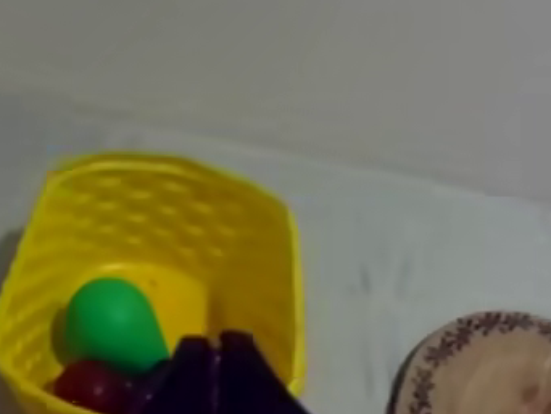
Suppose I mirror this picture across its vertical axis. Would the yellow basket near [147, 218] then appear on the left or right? right
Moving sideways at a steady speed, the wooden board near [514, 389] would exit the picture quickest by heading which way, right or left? right
